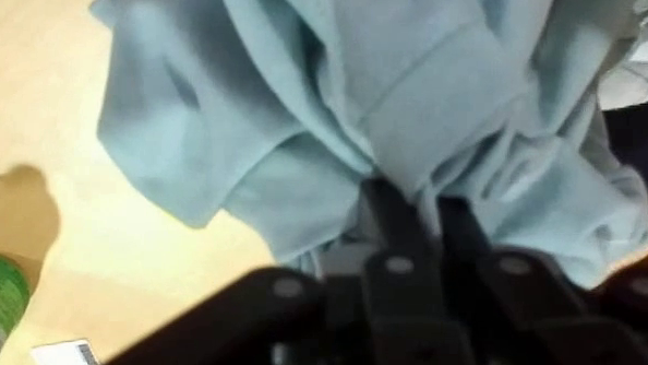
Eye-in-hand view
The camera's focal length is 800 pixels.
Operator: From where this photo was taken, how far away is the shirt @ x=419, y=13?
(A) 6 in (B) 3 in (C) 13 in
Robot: (A) 6 in
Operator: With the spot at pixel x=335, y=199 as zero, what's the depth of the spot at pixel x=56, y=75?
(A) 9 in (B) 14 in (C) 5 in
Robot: (B) 14 in
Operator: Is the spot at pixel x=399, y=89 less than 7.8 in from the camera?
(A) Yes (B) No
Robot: (A) Yes
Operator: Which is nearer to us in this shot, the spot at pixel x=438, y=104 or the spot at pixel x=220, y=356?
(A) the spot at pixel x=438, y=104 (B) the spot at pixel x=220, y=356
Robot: (B) the spot at pixel x=220, y=356
